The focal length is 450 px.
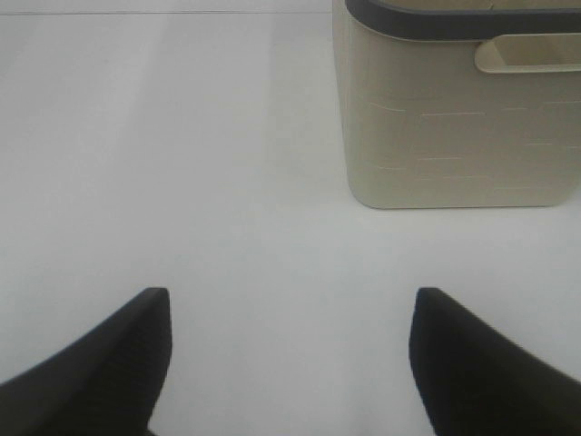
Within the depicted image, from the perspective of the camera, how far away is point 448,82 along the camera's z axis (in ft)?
1.02

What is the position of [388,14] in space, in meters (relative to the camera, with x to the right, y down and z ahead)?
(0.059, -0.113, 0.276)

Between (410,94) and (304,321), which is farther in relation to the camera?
(304,321)

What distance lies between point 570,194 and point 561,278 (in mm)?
81

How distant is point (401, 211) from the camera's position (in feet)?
1.44

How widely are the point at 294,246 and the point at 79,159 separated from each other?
10.05 inches

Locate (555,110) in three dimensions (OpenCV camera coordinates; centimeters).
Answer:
(19.1, -6.6, 33.2)

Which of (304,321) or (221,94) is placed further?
(221,94)

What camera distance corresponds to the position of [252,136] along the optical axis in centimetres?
50.8

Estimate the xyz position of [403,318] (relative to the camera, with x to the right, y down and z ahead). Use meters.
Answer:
(0.092, 0.094, 0.371)

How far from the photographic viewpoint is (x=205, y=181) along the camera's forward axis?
46.7cm

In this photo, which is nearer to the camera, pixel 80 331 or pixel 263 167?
pixel 80 331

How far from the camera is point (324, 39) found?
629 mm

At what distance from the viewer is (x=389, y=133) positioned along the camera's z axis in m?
0.35

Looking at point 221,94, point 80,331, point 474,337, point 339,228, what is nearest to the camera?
point 474,337

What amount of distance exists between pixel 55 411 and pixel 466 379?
0.07 meters

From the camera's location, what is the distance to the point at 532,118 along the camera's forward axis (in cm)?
33.9

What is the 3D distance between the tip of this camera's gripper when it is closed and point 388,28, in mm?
220

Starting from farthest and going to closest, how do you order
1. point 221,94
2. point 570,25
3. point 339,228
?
point 221,94, point 339,228, point 570,25

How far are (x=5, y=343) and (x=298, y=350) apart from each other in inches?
9.09

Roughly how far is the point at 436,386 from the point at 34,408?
0.267 feet

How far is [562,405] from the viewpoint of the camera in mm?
68

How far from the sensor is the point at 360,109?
1.162 ft

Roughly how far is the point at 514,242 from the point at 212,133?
1.071 feet

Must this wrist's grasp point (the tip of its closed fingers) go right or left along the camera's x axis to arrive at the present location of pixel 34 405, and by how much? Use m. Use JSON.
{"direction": "left", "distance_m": 0.037}

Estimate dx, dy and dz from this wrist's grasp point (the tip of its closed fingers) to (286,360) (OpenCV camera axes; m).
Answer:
(-0.004, 0.090, 0.230)

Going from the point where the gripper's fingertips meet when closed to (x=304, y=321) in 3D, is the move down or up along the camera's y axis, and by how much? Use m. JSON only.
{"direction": "down", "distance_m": 0.065}
